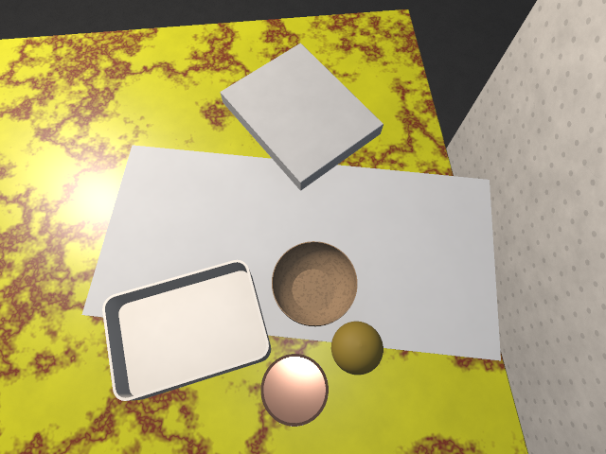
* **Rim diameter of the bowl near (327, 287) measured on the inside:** 0.111 metres
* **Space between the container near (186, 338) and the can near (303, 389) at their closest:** 0.011 metres
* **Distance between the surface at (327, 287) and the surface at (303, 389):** 0.144 metres
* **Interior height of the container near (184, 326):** 0.044 metres
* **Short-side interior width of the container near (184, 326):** 0.128 metres
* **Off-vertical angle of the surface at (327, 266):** 50 degrees
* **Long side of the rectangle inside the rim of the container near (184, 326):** 0.188 metres
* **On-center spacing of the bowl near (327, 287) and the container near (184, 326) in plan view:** 0.176 metres
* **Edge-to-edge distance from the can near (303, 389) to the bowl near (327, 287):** 0.037 metres
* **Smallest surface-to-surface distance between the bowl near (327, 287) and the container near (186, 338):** 0.022 metres
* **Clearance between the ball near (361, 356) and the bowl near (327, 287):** 0.009 metres
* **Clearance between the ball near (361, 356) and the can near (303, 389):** 0.018 metres
